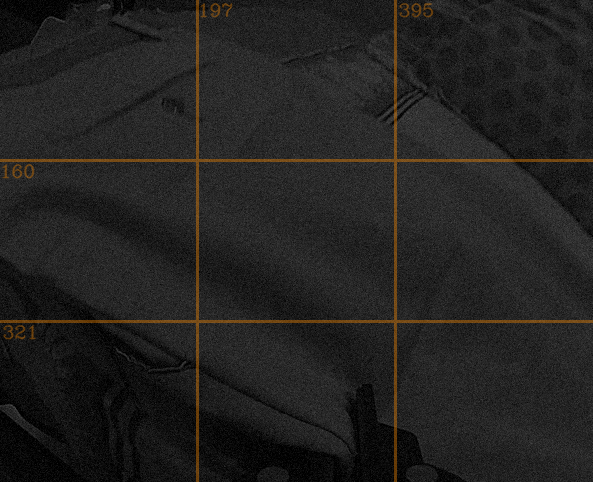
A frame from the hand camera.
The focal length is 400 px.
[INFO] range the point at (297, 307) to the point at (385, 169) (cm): 12.1
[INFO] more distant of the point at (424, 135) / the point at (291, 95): point at (424, 135)
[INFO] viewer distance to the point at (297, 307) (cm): 12.1
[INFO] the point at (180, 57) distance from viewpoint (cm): 22.0
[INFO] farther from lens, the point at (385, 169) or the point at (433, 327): point at (385, 169)
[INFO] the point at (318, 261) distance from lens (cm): 13.6
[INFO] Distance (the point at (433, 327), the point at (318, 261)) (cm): 5.7
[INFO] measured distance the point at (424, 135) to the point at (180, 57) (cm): 21.7
